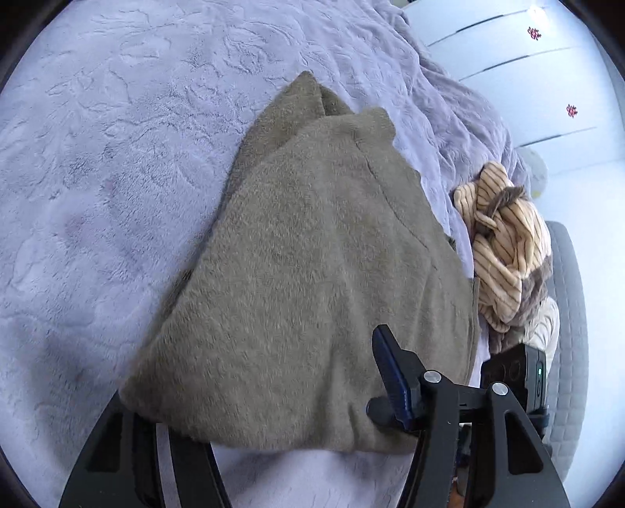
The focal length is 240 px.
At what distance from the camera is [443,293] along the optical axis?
0.269 m

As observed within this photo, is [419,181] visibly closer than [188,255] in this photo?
No

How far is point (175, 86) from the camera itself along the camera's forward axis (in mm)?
101

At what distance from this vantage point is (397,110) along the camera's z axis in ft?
0.911

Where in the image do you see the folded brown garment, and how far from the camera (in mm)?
(313, 266), 129 mm

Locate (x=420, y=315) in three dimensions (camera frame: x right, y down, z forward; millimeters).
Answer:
(104, 51, 216)

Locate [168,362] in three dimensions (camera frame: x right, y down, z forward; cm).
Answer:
(-5.7, 3.9, 7.6)

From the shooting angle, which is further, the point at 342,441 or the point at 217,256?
the point at 342,441

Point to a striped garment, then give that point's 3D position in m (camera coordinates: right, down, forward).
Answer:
[504, 250], at (0.370, -0.026, 0.360)

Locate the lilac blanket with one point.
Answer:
[97, 164]

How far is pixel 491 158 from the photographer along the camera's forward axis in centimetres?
47.6

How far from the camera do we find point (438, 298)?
0.251 m

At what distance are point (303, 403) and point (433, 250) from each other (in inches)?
8.58

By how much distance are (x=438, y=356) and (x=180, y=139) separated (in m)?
0.308

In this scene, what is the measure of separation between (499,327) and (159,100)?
65.4 cm

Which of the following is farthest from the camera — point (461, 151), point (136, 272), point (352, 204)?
point (461, 151)

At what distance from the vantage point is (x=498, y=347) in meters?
0.440

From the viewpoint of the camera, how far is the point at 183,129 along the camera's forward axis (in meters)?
0.108

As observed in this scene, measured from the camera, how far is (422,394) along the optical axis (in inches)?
2.89

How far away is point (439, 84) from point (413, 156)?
348mm
